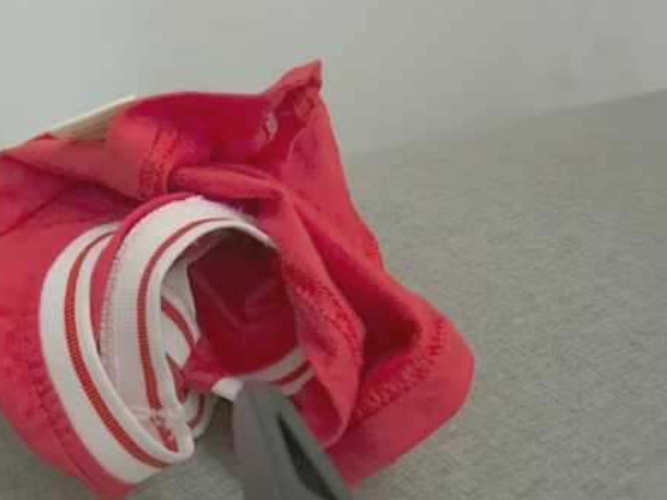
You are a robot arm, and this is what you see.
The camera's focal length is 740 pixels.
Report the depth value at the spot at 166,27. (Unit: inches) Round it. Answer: about 25 in
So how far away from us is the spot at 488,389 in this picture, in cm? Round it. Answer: about 25 cm
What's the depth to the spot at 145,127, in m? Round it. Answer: about 0.19 m
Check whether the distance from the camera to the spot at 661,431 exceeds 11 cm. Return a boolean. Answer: true
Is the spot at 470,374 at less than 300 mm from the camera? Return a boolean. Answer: true
